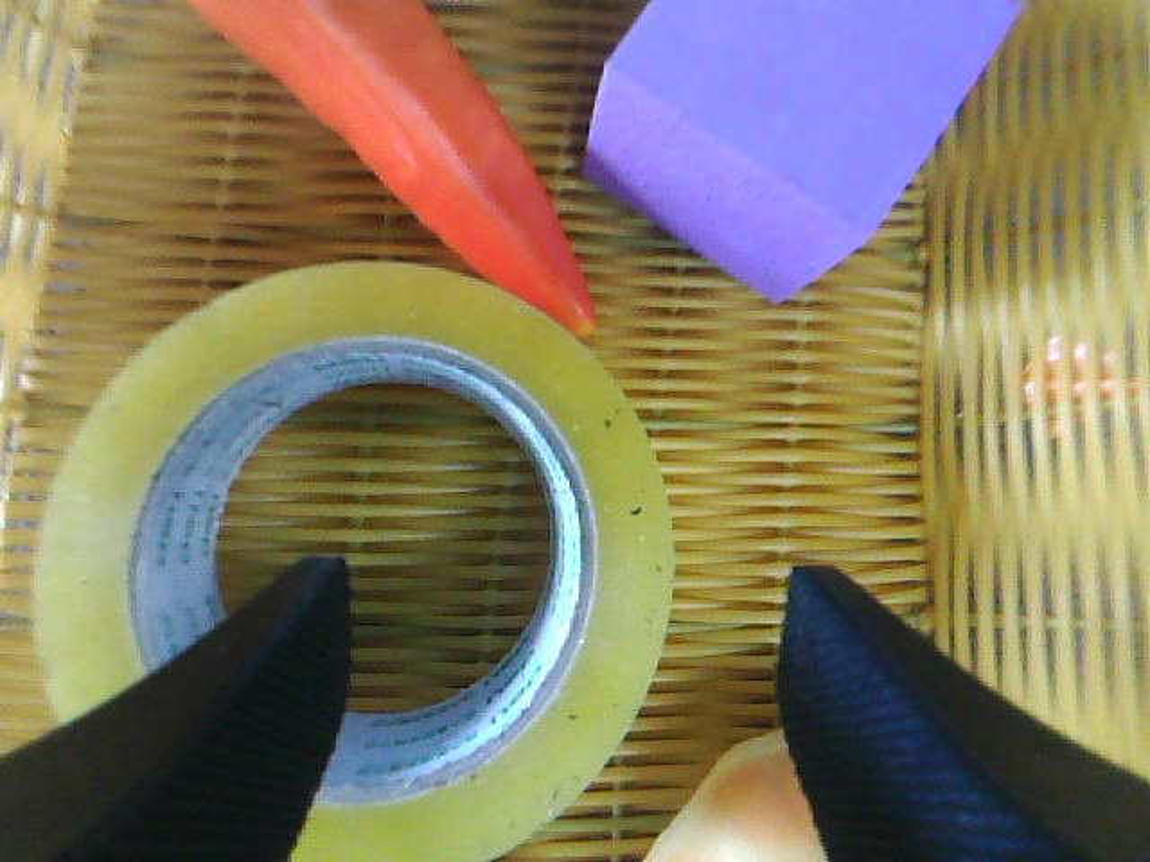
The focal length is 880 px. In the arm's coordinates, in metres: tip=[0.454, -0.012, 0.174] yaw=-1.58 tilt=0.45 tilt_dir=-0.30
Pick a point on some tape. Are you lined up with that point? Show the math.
Tape: pixel (453, 780)
Going straight down, the gripper lands at: (548, 595)
Offset right in the image ≈ -0.019 m
Offset up in the image ≈ -0.031 m
Image right, in the arm's axes = (cos(yaw), sin(yaw)) = (cos(-1.58), sin(-1.58)) = (-0.009, -1.000)
Image up, in the arm's axes = (-sin(yaw), cos(yaw)) = (1.000, -0.009)
Move = offset right × image right + offset up × image up = -0.019 × (-0.009, -1.000) + (-0.031) × (1.000, -0.009) = (-0.031, 0.019) m
Goal = tip + move = (0.454, -0.012) + (-0.031, 0.019) = (0.423, 0.007) m
Distance to move = √((-0.031)² + 0.019²) = 0.036 m
Lined up (within 0.02 m)? 0.036 ≥ 0.02, so no
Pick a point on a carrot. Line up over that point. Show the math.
Carrot: pixel (372, 67)
Going straight down, the gripper lands at: (548, 595)
Offset right in the image ≈ -0.034 m
Offset up in the image ≈ 0.107 m
Image right, in the arm's axes = (cos(yaw), sin(yaw)) = (cos(-1.58), sin(-1.58)) = (-0.009, -1.000)
Image up, in the arm's axes = (-sin(yaw), cos(yaw)) = (1.000, -0.009)
Move = offset right × image right + offset up × image up = -0.034 × (-0.009, -1.000) + 0.107 × (1.000, -0.009) = (0.107, 0.033) m
Goal = tip + move = (0.454, -0.012) + (0.107, 0.033) = (0.561, 0.021) m
Distance to move = √(0.107² + 0.033²) = 0.112 m
Lined up already (within 0.02 m)? 0.112 ≥ 0.02, so no
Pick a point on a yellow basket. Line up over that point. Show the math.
Yellow basket: pixel (924, 426)
Going straight down, the gripper lands at: (548, 595)
Offset right in the image ≈ 0.101 m
Offset up in the image ≈ 0.034 m
Image right, in the arm's axes = (cos(yaw), sin(yaw)) = (cos(-1.58), sin(-1.58)) = (-0.009, -1.000)
Image up, in the arm's axes = (-sin(yaw), cos(yaw)) = (1.000, -0.009)
Move = offset right × image right + offset up × image up = 0.101 × (-0.009, -1.000) + 0.034 × (1.000, -0.009) = (0.033, -0.101) m
Goal = tip + move = (0.454, -0.012) + (0.033, -0.101) = (0.487, -0.113) m
Distance to move = √(0.033² + (-0.101)²) = 0.106 m
Lined up already (within 0.02 m)? 0.106 ≥ 0.02, so no
